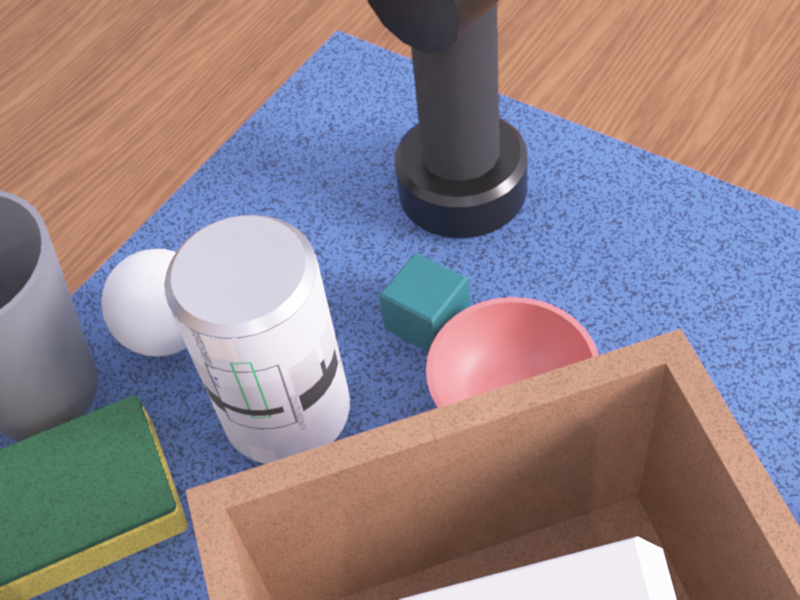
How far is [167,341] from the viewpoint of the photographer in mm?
545

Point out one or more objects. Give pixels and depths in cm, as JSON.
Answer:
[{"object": "ball", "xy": [141, 305], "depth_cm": 53.4}]

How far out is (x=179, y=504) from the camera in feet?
1.683

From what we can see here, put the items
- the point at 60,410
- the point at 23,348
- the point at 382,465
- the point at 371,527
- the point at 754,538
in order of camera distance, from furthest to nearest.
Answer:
1. the point at 60,410
2. the point at 23,348
3. the point at 371,527
4. the point at 382,465
5. the point at 754,538

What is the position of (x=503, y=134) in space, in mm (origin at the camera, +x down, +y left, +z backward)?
(-94, -59, -604)

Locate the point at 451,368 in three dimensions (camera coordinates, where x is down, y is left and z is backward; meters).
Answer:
(0.035, -0.026, -0.540)

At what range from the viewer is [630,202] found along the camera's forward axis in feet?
2.007

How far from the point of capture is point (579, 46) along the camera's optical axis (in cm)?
166.5

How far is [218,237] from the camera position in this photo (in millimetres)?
462

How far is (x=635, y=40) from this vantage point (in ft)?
5.454

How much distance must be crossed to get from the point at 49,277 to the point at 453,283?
7.78 inches

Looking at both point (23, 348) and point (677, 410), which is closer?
point (677, 410)

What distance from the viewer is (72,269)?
1.486 meters

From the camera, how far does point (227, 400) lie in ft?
1.581

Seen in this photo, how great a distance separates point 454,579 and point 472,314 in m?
0.134

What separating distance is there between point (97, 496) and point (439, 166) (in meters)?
0.247

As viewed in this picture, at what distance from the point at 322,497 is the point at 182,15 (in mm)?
1537

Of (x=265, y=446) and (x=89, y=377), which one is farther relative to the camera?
(x=89, y=377)
